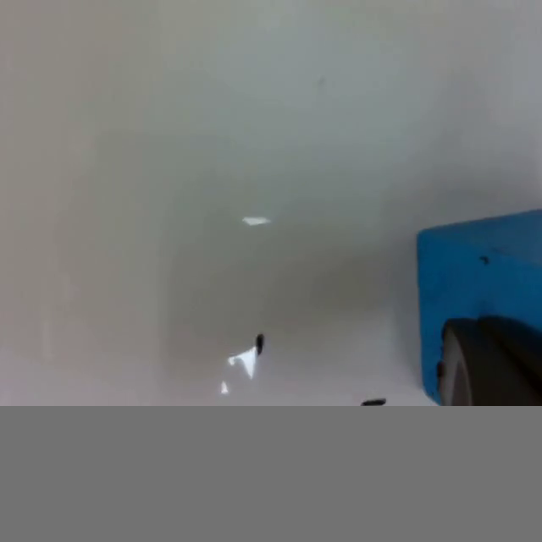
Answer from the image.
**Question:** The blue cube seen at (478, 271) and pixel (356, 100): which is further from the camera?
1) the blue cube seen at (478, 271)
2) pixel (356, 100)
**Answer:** 2

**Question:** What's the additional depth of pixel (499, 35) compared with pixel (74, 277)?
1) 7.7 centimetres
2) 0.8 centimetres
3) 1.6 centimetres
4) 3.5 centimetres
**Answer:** 4

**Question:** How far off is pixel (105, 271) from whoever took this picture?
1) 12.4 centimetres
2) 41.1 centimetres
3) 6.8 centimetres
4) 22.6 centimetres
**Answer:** 1

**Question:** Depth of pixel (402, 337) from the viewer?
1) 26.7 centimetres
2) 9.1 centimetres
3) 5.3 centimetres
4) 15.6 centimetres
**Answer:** 4

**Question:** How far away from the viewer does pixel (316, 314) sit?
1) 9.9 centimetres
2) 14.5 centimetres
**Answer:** 2

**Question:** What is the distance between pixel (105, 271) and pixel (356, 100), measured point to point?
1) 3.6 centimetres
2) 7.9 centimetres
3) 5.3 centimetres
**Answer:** 2

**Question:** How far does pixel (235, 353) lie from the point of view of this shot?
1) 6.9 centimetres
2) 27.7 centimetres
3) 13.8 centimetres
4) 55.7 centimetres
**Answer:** 3

